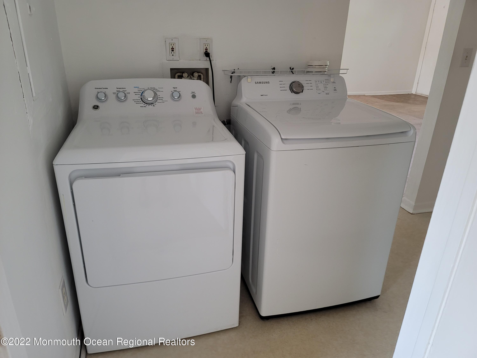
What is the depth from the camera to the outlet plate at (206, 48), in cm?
193.2
